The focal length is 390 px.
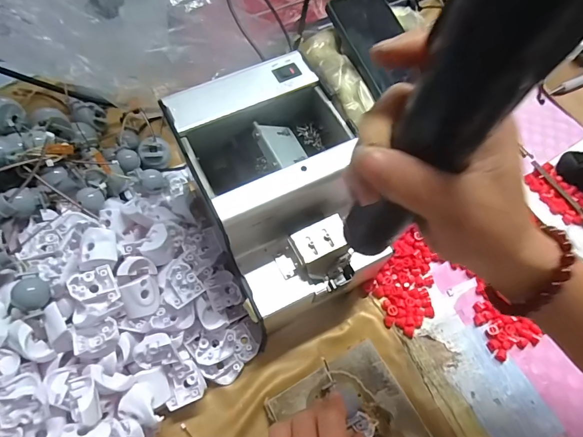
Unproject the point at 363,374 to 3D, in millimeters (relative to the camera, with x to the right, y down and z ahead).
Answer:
(62, 134, 330)

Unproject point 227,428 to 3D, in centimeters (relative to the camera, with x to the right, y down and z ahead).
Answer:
(-5.4, 17.9, 32.8)

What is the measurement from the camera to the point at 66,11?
42.2 centimetres

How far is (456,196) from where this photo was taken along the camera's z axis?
16.0 centimetres

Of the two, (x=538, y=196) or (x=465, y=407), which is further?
(x=538, y=196)

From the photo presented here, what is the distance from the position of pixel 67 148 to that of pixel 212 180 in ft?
0.46

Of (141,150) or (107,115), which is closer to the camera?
(141,150)

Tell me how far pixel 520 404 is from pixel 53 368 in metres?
0.39

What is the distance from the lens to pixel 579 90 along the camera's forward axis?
0.54 meters

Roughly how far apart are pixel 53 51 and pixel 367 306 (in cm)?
40.6

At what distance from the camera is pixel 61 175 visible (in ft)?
1.21

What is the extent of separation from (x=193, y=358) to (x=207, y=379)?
2.2 cm

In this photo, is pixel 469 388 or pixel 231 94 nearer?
pixel 231 94

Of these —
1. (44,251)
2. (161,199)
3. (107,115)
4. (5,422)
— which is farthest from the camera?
(107,115)

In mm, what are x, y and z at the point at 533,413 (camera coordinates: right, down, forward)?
(215, 173, 343)

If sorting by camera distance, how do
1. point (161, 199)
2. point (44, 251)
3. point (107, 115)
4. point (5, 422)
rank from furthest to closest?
point (107, 115) → point (161, 199) → point (44, 251) → point (5, 422)

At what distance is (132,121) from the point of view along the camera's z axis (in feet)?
1.45

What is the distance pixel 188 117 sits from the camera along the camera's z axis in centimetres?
29.3

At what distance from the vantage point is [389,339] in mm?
366

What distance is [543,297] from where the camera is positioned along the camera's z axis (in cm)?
20.1

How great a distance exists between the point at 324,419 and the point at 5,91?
0.56 metres

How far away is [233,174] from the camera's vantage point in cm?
38.8

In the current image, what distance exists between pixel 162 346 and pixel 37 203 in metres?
0.17
